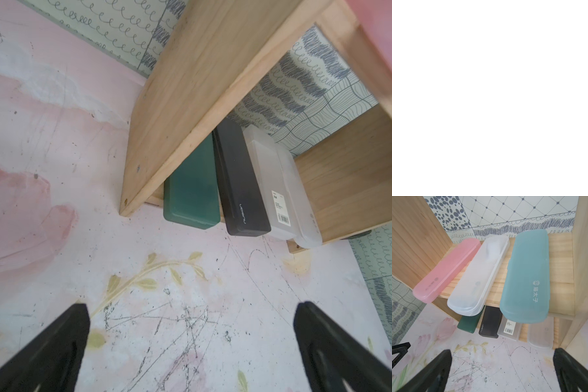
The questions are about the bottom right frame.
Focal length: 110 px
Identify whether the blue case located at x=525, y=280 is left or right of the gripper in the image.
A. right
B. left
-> A
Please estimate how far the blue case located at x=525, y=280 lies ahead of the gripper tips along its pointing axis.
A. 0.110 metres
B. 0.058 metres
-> A
